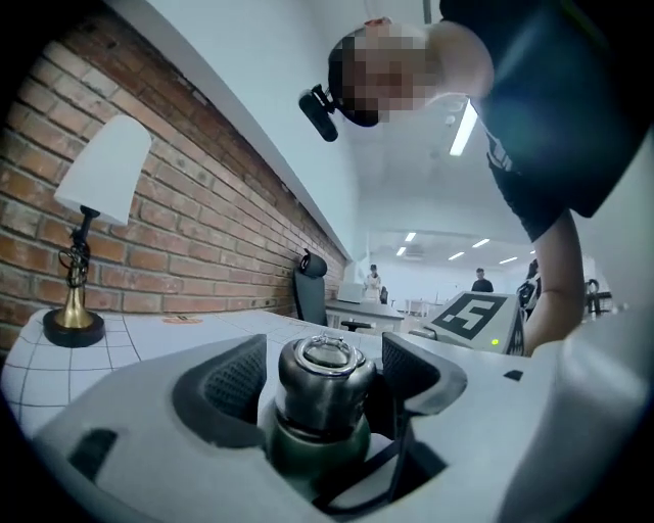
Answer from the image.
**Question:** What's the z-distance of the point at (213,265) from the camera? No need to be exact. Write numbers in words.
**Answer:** Forty-eight centimetres.

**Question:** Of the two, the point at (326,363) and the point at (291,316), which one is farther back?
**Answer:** The point at (291,316).

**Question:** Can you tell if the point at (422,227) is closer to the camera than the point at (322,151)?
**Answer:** Nope.

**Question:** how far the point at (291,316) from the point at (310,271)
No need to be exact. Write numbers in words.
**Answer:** Thirty-seven centimetres.

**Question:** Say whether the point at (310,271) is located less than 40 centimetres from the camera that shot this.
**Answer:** Nope.

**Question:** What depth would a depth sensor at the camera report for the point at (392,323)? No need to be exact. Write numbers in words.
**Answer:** One hundred thirteen centimetres.

